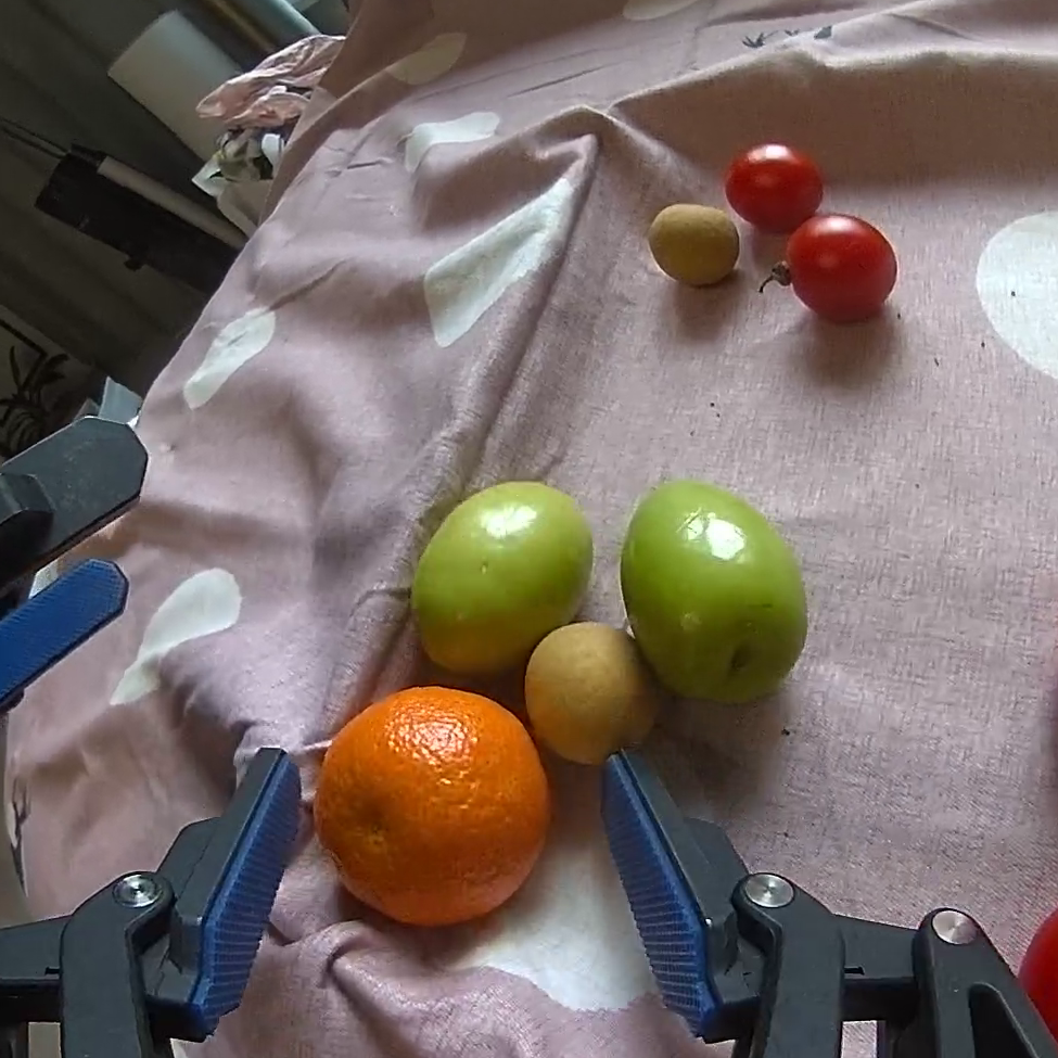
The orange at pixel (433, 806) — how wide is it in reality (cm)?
4.3 centimeters.
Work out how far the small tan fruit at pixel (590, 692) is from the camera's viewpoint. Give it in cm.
11.9 centimeters.
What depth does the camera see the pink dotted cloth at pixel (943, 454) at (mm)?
114 millimeters.
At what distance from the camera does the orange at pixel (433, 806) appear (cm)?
10.7 centimeters.
